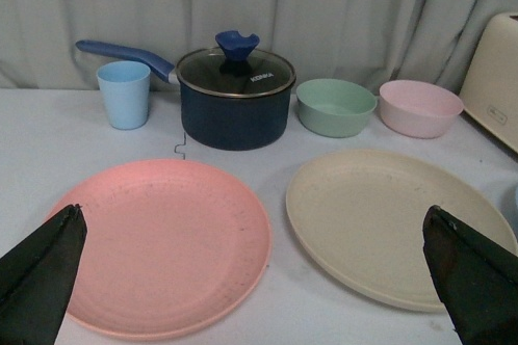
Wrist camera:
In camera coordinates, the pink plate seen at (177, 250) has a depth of 41.8 centimeters.
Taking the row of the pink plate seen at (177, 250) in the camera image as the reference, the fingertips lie above it.
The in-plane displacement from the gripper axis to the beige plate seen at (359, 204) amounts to 16.6 centimeters to the right and 25.0 centimeters down.
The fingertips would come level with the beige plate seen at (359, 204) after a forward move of 28.6 centimeters.
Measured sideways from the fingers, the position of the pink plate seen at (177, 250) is 3.9 centimeters to the left.
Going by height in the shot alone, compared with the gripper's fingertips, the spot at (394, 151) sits higher.
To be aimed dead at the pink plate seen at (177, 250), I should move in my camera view down.
